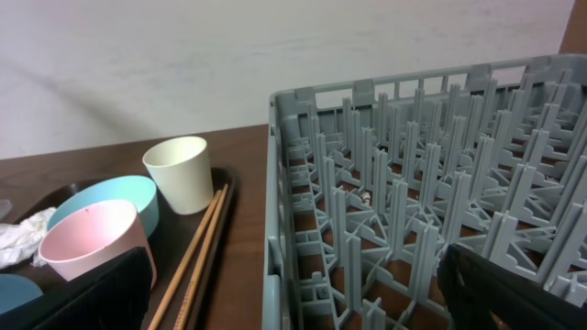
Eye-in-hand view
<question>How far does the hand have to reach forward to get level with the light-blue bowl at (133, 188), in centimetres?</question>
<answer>Looks like 26.5 cm.</answer>
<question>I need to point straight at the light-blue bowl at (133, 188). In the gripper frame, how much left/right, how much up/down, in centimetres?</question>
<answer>Shift 20.7 cm left and 11.9 cm down.</answer>
